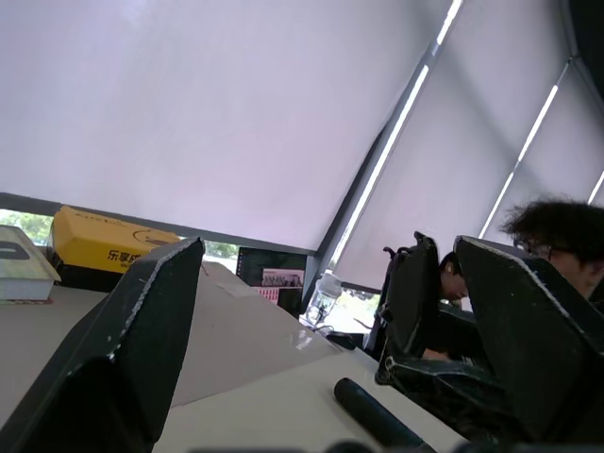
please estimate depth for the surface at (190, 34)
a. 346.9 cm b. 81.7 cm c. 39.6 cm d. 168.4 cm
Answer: b
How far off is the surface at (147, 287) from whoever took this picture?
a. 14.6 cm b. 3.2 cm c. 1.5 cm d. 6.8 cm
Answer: d
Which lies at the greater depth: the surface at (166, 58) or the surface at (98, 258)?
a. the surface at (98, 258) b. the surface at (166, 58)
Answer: b
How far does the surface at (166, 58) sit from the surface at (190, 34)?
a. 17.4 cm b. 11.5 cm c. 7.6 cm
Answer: c
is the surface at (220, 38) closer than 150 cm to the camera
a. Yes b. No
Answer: a
